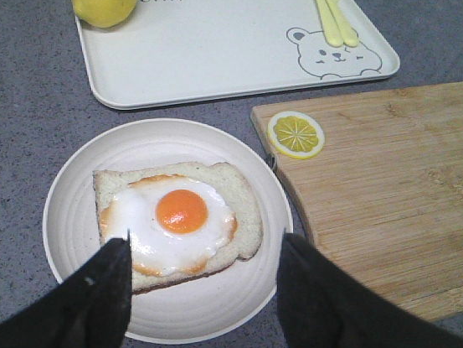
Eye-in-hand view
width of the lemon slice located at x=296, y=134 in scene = 6 centimetres.
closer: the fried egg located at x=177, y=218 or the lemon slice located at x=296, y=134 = The fried egg.
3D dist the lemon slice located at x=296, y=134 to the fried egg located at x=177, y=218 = 16 centimetres.
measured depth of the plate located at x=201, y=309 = 31 centimetres.
